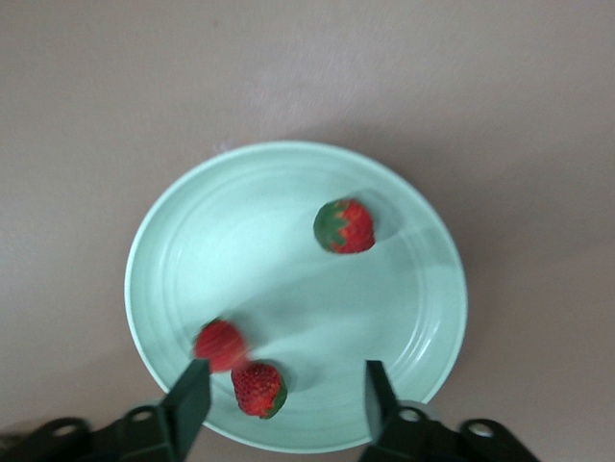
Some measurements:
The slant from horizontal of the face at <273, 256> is 1°.
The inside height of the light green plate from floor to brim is 2.3 cm.
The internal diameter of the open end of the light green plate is 18.8 cm.
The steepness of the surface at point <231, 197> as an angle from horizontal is 23°.
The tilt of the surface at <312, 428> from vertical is 52°.
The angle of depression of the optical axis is 74°.
